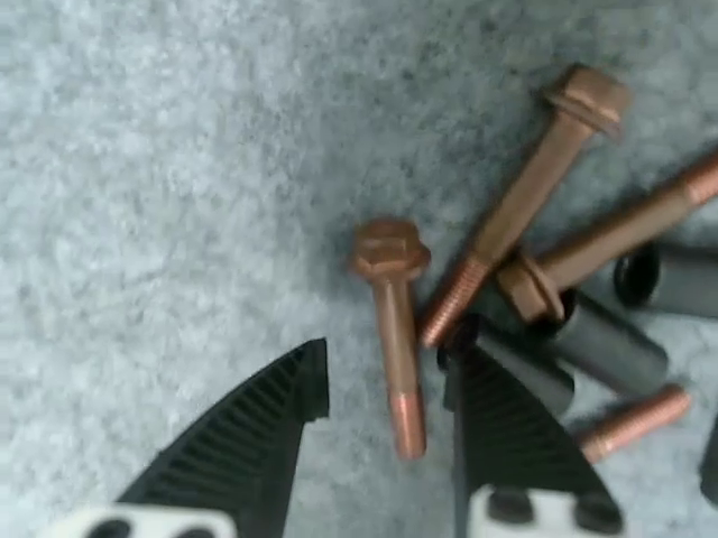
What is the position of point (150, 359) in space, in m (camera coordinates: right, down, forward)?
(-0.059, 0.026, 0.145)

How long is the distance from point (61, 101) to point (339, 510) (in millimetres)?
145

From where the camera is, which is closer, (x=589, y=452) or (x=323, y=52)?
(x=323, y=52)

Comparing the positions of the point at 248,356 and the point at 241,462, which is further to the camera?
the point at 248,356

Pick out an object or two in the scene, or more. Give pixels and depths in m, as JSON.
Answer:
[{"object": "copper bolt", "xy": [389, 325], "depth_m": 0.131}]

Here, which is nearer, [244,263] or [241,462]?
[241,462]

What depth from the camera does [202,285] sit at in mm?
136

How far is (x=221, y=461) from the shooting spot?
0.090 m

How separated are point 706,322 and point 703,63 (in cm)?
7.1

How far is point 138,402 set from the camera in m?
0.151

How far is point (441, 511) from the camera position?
0.561 feet

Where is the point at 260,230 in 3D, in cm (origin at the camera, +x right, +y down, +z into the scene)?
(-2.5, -1.0, 13.1)

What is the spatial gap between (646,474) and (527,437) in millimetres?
106

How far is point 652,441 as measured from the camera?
162mm

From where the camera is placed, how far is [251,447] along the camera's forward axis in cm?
9.4

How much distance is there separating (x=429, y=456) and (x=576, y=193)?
3.60 inches

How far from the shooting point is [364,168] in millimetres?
125

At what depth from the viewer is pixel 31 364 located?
0.145 m
